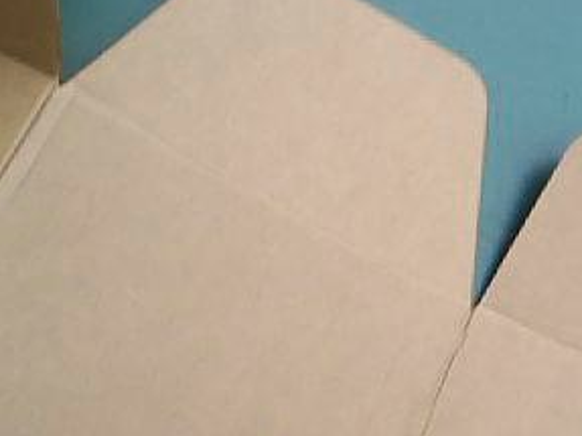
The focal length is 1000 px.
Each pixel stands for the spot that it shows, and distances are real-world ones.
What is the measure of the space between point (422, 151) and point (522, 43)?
68 millimetres

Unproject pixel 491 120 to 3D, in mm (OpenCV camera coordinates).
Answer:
(84, -41, 420)

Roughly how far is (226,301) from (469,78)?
141 mm

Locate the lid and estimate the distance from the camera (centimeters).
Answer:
(142, 392), 36.4 centimeters

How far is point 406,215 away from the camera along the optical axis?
1.318 feet

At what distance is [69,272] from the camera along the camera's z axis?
0.370 metres

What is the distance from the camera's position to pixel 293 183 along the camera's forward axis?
396mm

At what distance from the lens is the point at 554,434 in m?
0.391

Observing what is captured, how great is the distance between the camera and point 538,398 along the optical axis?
1.290 feet

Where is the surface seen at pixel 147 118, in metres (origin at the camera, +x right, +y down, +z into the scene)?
(-0.055, -0.038, 0.391)

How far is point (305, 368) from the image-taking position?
378 millimetres

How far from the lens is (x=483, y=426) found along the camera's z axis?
0.386m

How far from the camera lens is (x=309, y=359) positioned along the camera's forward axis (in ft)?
1.244

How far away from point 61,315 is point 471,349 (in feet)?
0.518

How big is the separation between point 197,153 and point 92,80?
0.159 ft
